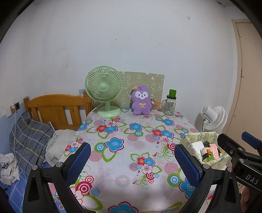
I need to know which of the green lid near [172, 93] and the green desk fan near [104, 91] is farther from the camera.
green lid
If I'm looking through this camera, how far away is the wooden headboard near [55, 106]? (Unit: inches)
29.1
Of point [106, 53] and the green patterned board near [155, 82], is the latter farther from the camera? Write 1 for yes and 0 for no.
1
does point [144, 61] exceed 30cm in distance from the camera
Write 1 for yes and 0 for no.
1
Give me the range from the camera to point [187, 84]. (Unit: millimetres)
766
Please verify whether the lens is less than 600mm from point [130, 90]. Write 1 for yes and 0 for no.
0
